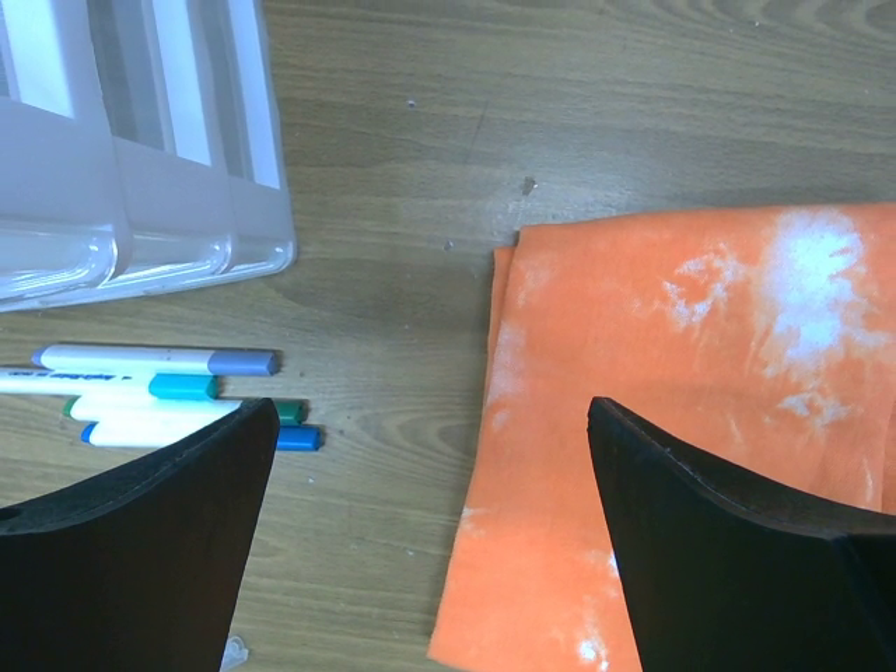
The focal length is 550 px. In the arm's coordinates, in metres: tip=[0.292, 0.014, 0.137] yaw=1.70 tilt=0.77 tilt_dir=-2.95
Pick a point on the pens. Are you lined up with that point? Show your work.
Pens: at (153, 405)
Going straight down, the gripper lands at: (455, 351)
Offset right in the picture ≈ -0.154 m
Offset up in the picture ≈ -0.025 m
Picture right, in the arm's axes = (cos(yaw), sin(yaw)) = (cos(1.70), sin(1.70)) = (-0.129, 0.992)
Picture up, in the arm's axes = (-sin(yaw), cos(yaw)) = (-0.992, -0.129)
Move = offset right × picture right + offset up × picture up = -0.154 × (-0.129, 0.992) + (-0.025) × (-0.992, -0.129) = (0.045, -0.150) m
New position = tip + move = (0.292, 0.014) + (0.045, -0.150) = (0.337, -0.136) m
Distance to move = √(0.045² + (-0.150)²) = 0.157 m
Lined up (within 0.02 m)? 0.157 ≥ 0.02, so no
